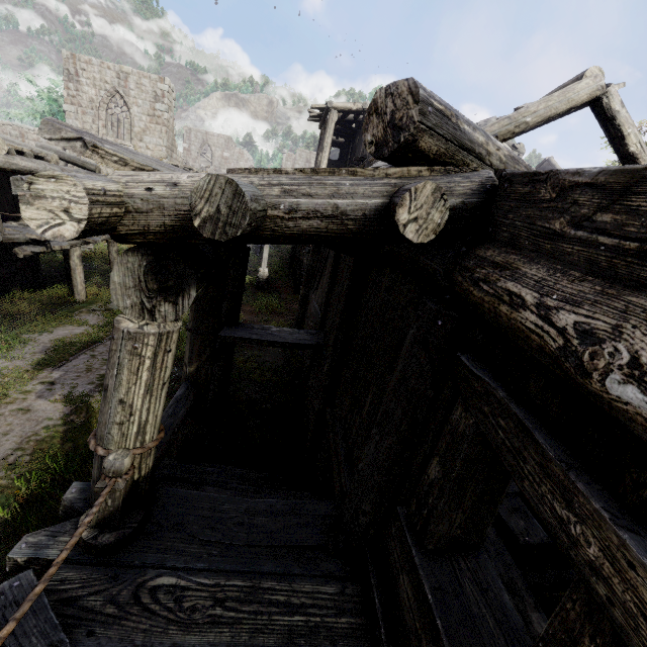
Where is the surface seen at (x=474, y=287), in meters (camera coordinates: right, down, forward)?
(0.87, -0.21, 1.85)

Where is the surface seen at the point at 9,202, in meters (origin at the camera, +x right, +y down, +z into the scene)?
(-11.98, -4.61, 12.35)

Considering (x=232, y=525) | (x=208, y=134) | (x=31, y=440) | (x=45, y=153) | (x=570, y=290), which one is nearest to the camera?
(x=570, y=290)

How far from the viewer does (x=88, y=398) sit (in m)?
7.22

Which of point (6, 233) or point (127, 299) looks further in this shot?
point (6, 233)

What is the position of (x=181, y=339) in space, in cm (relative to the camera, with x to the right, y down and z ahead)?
(-457, 50, 1041)

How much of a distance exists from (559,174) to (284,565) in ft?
10.4

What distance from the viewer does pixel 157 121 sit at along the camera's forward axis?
21.8m

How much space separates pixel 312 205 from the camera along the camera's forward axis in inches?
77.0

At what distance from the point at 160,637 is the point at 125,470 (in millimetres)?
1055

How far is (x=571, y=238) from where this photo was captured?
1.35 meters

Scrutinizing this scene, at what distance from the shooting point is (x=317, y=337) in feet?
22.5

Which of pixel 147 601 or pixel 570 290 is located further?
pixel 147 601

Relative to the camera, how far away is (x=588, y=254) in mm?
1262

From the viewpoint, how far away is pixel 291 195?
1.95 m

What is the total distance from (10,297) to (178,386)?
8.85 meters

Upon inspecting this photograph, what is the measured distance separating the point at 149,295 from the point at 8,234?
466 inches

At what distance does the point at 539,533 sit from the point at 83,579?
402 cm

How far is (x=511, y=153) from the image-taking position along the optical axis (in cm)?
277

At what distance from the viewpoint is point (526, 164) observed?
9.87 ft

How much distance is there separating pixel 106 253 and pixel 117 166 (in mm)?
23133

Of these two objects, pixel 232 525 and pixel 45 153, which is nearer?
pixel 232 525

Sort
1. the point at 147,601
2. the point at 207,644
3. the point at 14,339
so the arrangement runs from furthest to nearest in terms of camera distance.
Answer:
the point at 14,339, the point at 147,601, the point at 207,644
